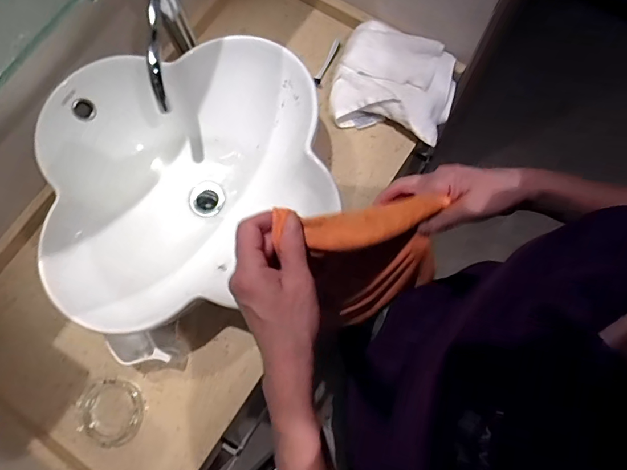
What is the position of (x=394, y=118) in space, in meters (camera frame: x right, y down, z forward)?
(0.152, -0.217, 0.818)

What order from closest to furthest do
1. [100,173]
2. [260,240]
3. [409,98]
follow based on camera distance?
[260,240]
[100,173]
[409,98]

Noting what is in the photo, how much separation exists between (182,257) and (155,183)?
136mm

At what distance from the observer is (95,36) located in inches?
29.40

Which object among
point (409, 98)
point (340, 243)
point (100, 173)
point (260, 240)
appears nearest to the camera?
point (260, 240)

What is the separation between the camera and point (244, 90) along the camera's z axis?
0.738 metres

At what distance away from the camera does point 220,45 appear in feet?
2.312

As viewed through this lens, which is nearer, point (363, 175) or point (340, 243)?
point (340, 243)

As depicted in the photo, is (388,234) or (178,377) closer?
(388,234)

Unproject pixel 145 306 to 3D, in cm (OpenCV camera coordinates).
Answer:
(-24.5, 10.4, 63.7)

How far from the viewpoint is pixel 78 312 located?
61.2cm

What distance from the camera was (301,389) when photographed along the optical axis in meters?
0.358

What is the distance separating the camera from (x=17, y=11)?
64.1 cm

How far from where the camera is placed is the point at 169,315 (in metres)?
0.596

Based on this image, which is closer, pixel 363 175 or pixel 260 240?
pixel 260 240

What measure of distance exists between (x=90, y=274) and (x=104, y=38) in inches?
16.08

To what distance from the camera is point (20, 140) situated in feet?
2.317

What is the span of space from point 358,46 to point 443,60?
16.4 centimetres

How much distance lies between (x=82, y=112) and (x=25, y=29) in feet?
0.448

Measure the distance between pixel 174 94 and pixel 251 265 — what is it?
0.496 m

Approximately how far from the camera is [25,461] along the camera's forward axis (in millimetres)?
668

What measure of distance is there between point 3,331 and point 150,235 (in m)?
0.299

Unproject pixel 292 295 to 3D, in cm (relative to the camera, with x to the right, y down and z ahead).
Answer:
(-1.7, 4.9, 35.7)
